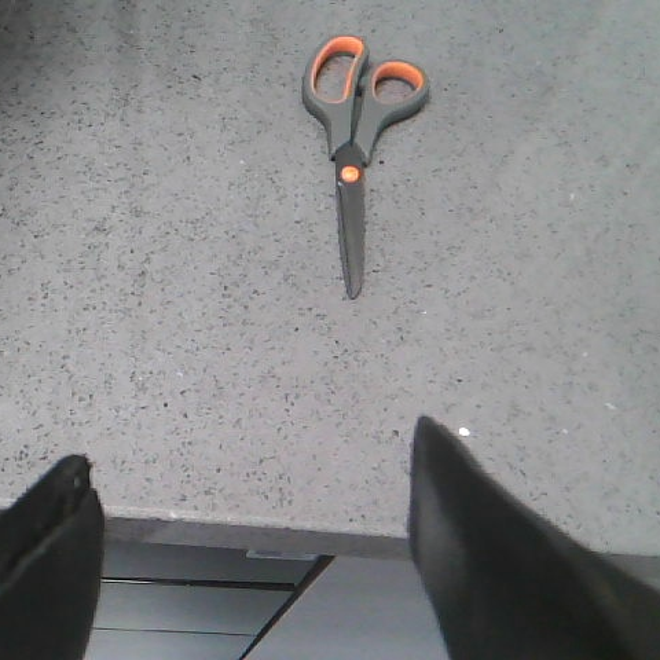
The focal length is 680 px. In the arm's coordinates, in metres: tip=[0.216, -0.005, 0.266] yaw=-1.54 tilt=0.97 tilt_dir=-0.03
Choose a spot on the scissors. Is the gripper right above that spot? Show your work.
Scissors: at (352, 117)
Spot straight below the gripper: (222, 653)
Offset right in the picture ≈ 0.074 m
Offset up in the picture ≈ 0.290 m
Picture right, in the arm's axes = (cos(yaw), sin(yaw)) = (cos(-1.54), sin(-1.54)) = (0.031, -1.000)
Picture up, in the arm's axes = (-sin(yaw), cos(yaw)) = (1.000, 0.031)
Move = offset right × picture right + offset up × picture up = 0.074 × (0.031, -1.000) + 0.290 × (1.000, 0.031) = (0.292, -0.065) m
New position = tip + move = (0.216, -0.005) + (0.292, -0.065) = (0.508, -0.070) m
Length of the move = √(0.292² + (-0.065)²) = 0.299 m
Lined up (within 0.02 m)? 0.299 ≥ 0.02, so no
